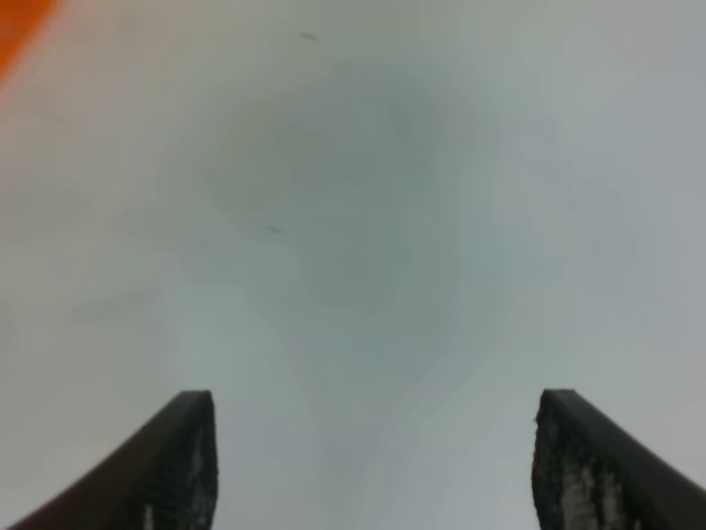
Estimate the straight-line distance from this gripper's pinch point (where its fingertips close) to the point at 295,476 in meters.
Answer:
0.219

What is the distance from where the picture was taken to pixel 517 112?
16.87 inches

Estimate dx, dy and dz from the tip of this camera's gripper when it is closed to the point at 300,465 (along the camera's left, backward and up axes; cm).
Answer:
(2.9, -20.7, -6.7)

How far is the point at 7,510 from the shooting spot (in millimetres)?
287

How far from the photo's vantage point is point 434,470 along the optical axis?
34.6cm

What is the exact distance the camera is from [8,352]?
305mm

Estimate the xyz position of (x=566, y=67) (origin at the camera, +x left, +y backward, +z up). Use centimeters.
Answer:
(-14.0, -45.0, 13.2)

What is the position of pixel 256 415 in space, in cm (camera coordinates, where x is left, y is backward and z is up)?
(4.8, -32.7, -7.3)

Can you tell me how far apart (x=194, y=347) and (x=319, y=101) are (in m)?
0.159

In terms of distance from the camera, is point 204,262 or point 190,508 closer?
point 190,508

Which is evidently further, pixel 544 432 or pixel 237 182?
pixel 237 182

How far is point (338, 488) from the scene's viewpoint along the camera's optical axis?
32.9 centimetres

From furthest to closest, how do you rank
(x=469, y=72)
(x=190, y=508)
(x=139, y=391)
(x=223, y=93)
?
1. (x=469, y=72)
2. (x=223, y=93)
3. (x=139, y=391)
4. (x=190, y=508)

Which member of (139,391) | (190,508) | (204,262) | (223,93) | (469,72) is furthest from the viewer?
(469,72)

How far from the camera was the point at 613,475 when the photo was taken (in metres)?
0.089

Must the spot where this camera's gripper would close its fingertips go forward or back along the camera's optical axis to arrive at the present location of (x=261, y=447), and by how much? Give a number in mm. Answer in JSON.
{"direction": "forward", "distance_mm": 204}

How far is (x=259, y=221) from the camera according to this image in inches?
14.07

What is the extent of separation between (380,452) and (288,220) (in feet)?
0.427

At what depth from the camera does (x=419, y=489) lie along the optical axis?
1.117 feet

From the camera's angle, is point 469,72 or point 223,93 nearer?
point 223,93

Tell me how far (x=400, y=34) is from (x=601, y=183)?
158 mm

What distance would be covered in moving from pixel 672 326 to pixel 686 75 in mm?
188

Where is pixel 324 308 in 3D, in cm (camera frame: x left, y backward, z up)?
(1.6, -35.3, -2.2)

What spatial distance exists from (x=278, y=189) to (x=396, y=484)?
0.166m

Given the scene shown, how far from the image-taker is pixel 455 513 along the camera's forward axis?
342 millimetres

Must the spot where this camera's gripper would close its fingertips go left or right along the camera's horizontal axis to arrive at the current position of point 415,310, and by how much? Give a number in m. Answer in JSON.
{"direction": "right", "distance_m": 0.030}

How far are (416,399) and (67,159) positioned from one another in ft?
0.705
